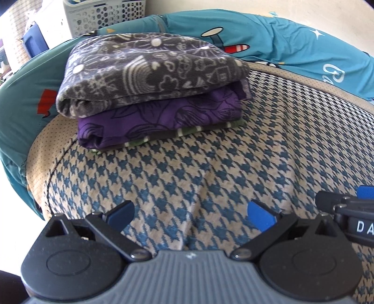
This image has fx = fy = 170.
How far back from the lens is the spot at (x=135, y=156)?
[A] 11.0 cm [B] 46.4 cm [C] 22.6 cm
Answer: C
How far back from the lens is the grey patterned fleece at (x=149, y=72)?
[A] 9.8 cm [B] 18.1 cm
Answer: B
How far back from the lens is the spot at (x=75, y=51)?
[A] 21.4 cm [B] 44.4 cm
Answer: A
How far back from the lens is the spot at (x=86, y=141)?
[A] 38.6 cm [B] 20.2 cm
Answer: B
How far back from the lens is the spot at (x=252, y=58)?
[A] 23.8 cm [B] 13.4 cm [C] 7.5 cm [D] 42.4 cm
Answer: D
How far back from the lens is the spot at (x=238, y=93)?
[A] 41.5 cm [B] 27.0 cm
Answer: B
